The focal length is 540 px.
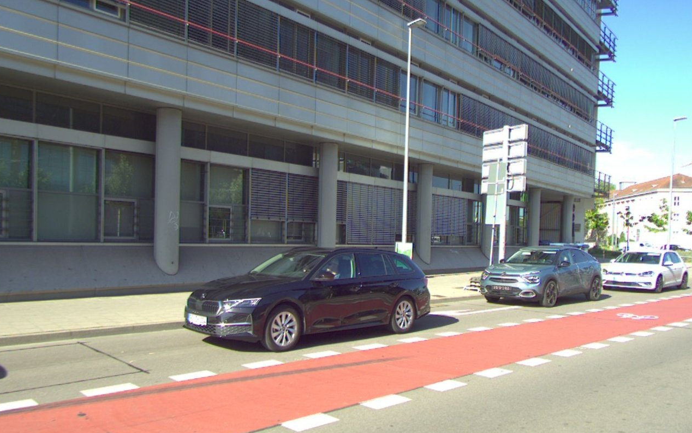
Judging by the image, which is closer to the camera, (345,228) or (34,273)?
(34,273)

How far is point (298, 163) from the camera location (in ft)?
56.3

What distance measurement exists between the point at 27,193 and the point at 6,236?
998 millimetres

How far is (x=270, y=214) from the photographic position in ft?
53.7

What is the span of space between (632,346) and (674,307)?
6.64 m

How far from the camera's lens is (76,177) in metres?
12.1

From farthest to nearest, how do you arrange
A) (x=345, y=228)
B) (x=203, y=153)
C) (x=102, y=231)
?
(x=345, y=228)
(x=203, y=153)
(x=102, y=231)

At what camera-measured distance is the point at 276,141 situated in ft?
55.0

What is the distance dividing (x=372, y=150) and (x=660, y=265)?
406 inches

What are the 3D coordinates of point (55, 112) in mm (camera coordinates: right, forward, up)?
(-6425, 11608, 2232)

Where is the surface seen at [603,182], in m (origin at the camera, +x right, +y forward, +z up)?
(18.84, 41.77, 2.33)

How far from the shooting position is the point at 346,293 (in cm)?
830

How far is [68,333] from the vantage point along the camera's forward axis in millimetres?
7904

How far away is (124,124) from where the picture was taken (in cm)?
1284

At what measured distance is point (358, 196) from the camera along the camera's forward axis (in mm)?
19633

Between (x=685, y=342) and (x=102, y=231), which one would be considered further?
(x=102, y=231)

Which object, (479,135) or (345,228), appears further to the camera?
(479,135)

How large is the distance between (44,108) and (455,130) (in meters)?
15.7

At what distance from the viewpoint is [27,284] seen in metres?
10.3

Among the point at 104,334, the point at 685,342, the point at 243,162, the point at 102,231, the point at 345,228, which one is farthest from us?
the point at 345,228

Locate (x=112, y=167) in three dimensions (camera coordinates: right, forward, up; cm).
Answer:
(-569, 1282, 116)

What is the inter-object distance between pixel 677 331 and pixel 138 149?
38.9 ft

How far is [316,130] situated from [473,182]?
1271 centimetres
